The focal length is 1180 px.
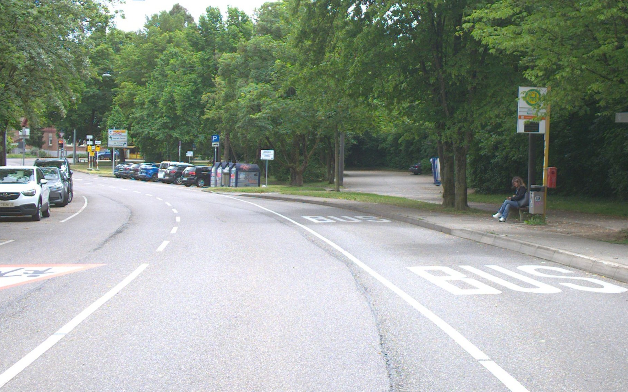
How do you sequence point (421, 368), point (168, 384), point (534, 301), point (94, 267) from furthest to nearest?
point (94, 267) → point (534, 301) → point (421, 368) → point (168, 384)

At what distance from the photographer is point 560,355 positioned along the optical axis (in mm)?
9617

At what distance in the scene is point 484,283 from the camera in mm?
15213

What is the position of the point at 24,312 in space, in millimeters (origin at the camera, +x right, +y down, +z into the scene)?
(-2999, 1199, 12204)

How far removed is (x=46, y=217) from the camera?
105 feet

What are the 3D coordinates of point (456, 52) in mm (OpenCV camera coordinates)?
(5318, -5333, 43986)

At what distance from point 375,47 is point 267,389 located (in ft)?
101

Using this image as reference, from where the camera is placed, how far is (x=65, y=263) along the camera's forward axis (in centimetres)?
1808

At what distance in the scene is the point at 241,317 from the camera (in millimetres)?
11738

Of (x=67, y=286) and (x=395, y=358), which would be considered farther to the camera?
(x=67, y=286)

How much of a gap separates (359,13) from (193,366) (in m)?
31.2

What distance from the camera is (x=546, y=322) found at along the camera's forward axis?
11526 mm

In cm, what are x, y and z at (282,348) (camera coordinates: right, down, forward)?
(-27, 128, 995)

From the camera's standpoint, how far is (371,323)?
11.4 meters

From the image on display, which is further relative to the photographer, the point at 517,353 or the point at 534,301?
the point at 534,301

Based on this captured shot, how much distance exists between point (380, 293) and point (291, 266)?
3801 millimetres

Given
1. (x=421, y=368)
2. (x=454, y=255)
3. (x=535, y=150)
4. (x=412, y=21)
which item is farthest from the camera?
(x=535, y=150)

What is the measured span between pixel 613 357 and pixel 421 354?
1538 millimetres

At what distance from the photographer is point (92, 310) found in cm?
1233

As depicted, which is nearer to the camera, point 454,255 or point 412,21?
point 454,255

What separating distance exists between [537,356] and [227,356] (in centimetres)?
251

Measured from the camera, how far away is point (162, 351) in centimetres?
975

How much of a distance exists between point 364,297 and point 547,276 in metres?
3.66
